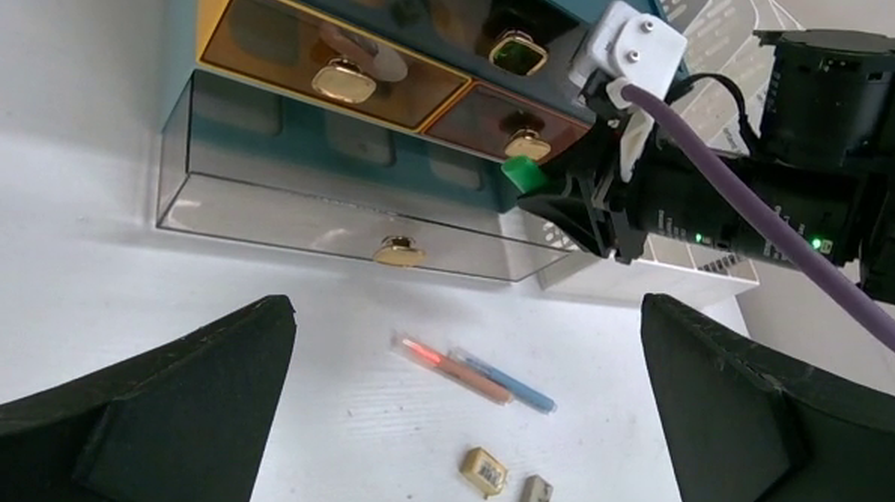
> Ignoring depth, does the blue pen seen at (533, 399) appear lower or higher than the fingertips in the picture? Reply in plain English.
In the picture, the blue pen seen at (533, 399) appears lower than the fingertips.
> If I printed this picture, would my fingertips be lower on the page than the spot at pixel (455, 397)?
No.
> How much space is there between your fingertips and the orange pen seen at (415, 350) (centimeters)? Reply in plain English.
The Euclidean distance from the gripper fingertips to the orange pen seen at (415, 350) is 33.4 cm.
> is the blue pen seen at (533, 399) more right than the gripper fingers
yes
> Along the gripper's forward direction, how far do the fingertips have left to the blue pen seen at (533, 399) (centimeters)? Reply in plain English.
The gripper's remaining advance to be level with the blue pen seen at (533, 399) is 14.2 cm.
